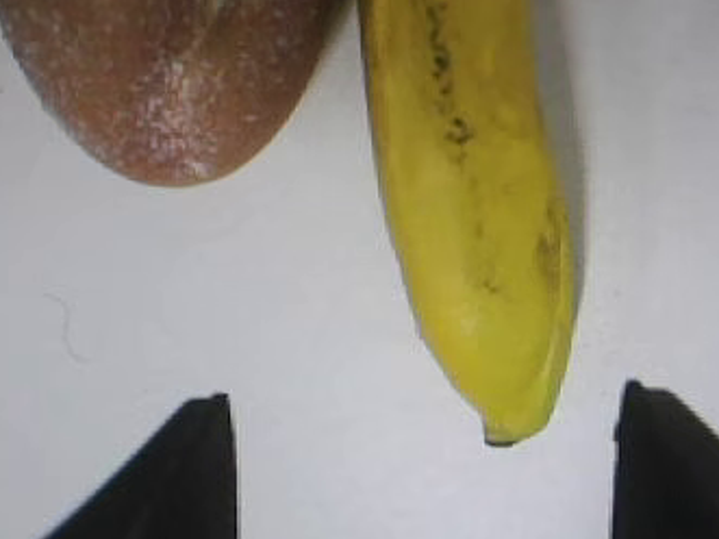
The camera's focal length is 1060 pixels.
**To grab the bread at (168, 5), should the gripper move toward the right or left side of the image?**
left

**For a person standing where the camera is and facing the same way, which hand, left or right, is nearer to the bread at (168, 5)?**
left

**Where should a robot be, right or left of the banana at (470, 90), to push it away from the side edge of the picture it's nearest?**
right

